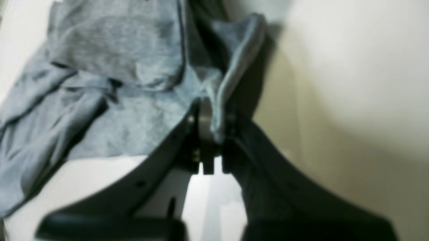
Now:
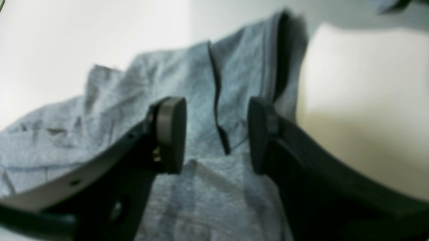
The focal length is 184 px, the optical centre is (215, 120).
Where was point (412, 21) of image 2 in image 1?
out of view
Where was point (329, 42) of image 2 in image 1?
out of view
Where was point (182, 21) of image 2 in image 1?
out of view
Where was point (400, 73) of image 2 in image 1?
out of view
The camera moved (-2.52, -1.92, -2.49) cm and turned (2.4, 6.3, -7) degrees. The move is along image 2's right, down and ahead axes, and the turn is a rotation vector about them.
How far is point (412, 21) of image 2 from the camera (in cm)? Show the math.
In image 1: out of view, so can't triangulate
Estimated depth ≈ 14.7 cm
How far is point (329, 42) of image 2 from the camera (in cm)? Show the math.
In image 1: out of view, so can't triangulate
Estimated depth ≈ 16.3 cm
